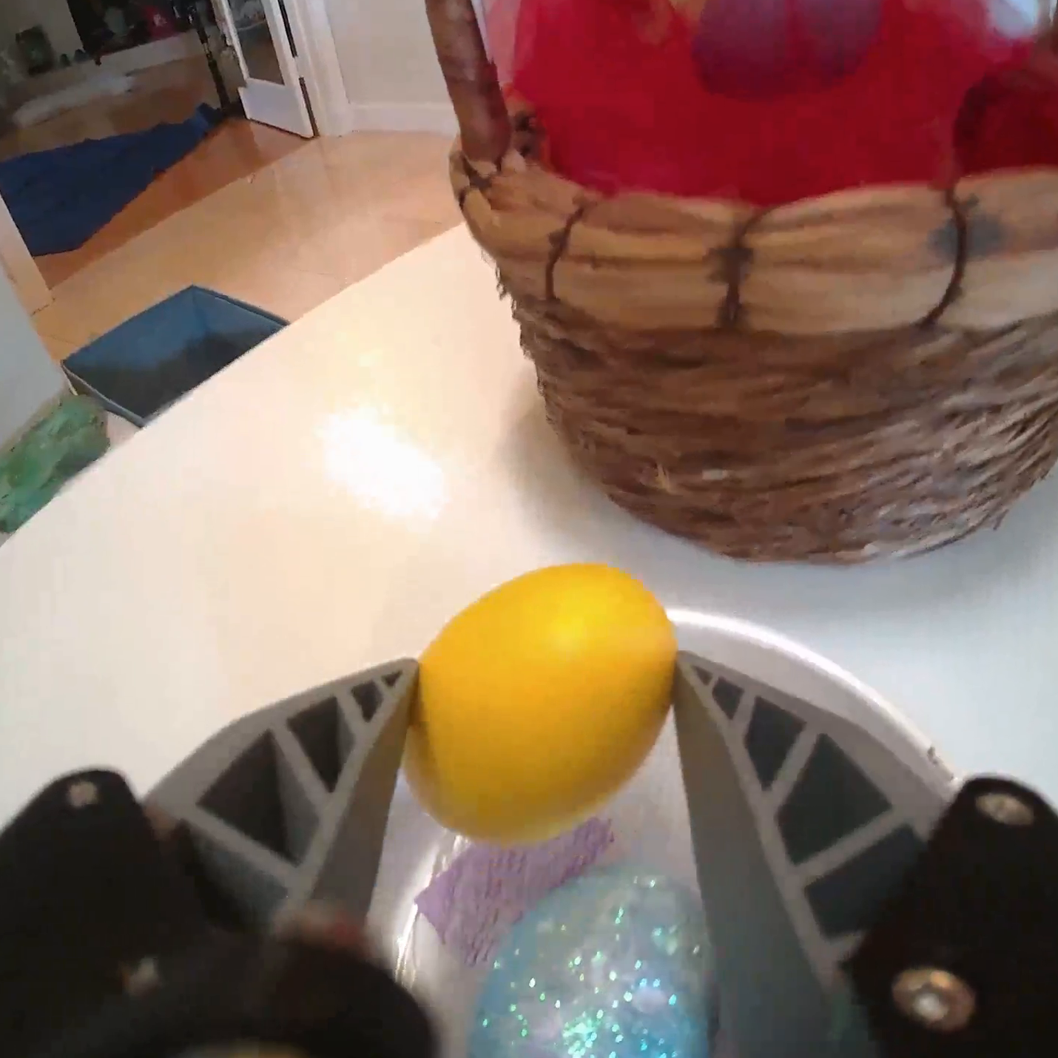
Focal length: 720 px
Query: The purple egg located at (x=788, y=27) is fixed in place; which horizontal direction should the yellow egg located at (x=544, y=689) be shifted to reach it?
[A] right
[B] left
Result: [A]
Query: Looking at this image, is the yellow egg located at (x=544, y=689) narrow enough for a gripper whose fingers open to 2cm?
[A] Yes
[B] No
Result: [B]
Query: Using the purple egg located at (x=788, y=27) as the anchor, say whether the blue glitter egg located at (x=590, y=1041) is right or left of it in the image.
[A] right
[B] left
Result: [B]
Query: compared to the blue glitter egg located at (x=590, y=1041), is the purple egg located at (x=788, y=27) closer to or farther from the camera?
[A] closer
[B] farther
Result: [B]
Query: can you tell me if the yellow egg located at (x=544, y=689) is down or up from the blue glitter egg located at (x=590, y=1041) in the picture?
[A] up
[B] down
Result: [A]
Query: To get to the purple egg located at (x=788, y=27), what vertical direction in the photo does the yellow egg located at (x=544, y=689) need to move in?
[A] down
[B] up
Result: [B]
